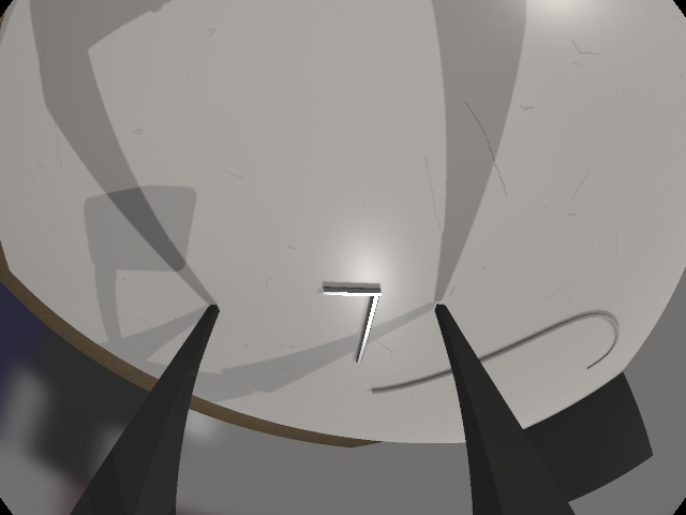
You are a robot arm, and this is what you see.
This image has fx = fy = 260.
distance camera the hex key near (370, 310)
Answer in inches. Answer: 4.6
What's the z-distance of the spot at (107, 143) from the camera? Answer in inches. Answer: 2.4
What's the camera's distance to the spot at (406, 425)? Answer in inches. Answer: 11.5
i need the depth for the spot at (510, 342)
Answer in inches. Answer: 6.1
Quick one: how much further out is the spot at (369, 392) than the spot at (452, 271)? Answer in inches. Answer: 3.4
